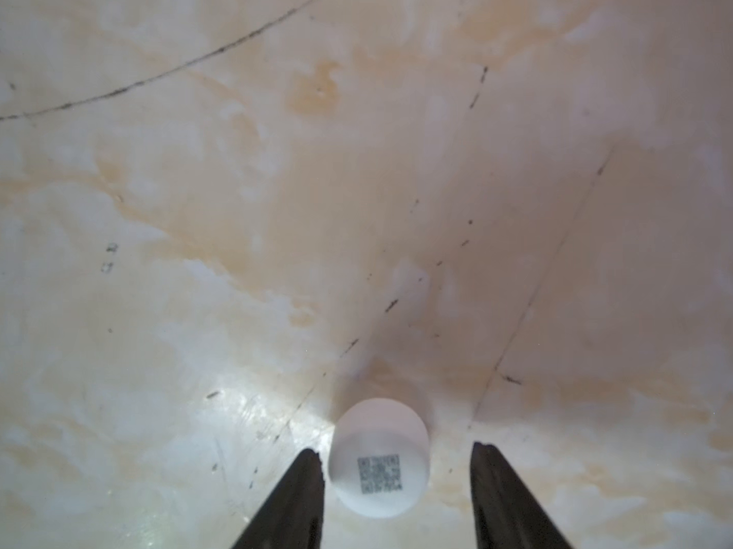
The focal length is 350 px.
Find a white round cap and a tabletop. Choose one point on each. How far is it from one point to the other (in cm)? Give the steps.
White round cap: pixel (378, 464), depth ≈ 9.7 cm
Tabletop: pixel (129, 186), depth ≈ 9.3 cm
Difference in the image plane ≈ 9.8 cm
Depth difference = 9.7 − 9.3 = 0.4 cm
Straight-line distance = √(difference in the image plane² + depth difference²) = √(9.8² + 0.4²) = 9.8 cm
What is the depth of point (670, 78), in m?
0.086
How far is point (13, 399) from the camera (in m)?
0.105
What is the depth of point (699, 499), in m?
0.109
